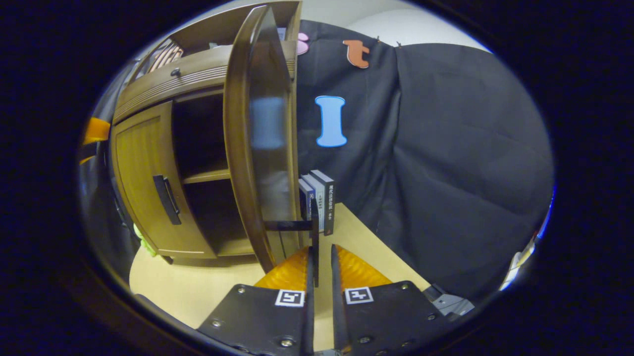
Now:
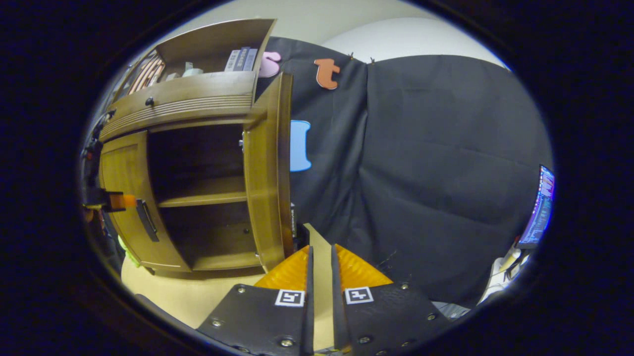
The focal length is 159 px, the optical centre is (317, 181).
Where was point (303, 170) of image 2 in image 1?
[338, 146]
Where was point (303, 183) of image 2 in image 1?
[338, 159]
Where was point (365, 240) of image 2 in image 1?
[396, 224]
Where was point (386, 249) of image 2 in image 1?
[417, 234]
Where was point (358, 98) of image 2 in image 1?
[391, 78]
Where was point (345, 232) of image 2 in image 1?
[376, 215]
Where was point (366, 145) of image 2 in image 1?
[401, 125]
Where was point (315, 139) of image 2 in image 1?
[350, 115]
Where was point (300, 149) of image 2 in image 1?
[335, 124]
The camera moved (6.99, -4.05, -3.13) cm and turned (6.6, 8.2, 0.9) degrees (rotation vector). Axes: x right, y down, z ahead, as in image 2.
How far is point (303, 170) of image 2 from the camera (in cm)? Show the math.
Same point in image 1: (338, 146)
Lens distortion: small
With the camera's turn undone = (338, 146) rotated by (-6.6, -8.2, -0.9) degrees = (315, 165)
Shift in x = 315 - 303 = 12 px
Pixels from centre = 315 - 317 = -2 px
Depth = (focal length · move right - pixels from centre · move ahead) / shift = (159 · 6.99 - (-2) · (-3.13)) / 12 = (1111.41 - 6.26) / 12 = 1105.15 / 12 = 92.1 cm
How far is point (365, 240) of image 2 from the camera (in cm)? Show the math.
Same point in image 1: (396, 224)
Lens distortion: too large to triangulate
Estimated depth ≈ 102.7 cm
